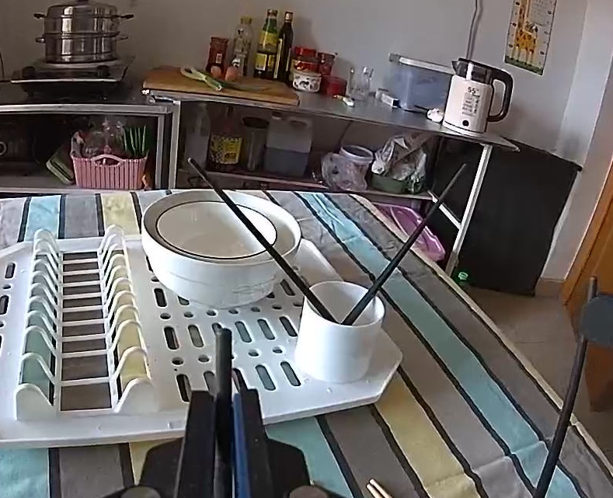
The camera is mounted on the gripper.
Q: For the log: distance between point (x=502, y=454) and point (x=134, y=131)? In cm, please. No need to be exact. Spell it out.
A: one hundred twenty-five centimetres
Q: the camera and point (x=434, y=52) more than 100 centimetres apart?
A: yes
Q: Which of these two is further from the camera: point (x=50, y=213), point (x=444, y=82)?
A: point (x=444, y=82)
